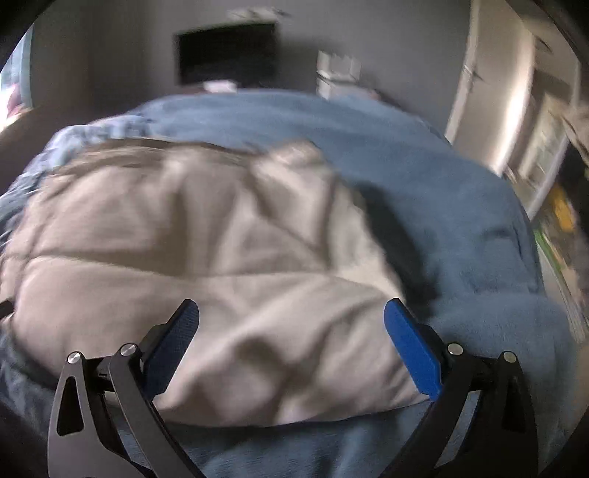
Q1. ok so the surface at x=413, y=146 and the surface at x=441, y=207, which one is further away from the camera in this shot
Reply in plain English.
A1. Comparing how far the surface at x=413, y=146 and the surface at x=441, y=207 are from the camera, the farther is the surface at x=413, y=146.

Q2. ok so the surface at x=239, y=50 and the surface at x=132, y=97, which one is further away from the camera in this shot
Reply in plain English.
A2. Comparing how far the surface at x=239, y=50 and the surface at x=132, y=97 are from the camera, the farther is the surface at x=132, y=97.

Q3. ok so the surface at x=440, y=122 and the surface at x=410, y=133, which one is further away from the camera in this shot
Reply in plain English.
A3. Comparing how far the surface at x=440, y=122 and the surface at x=410, y=133 are from the camera, the farther is the surface at x=440, y=122.

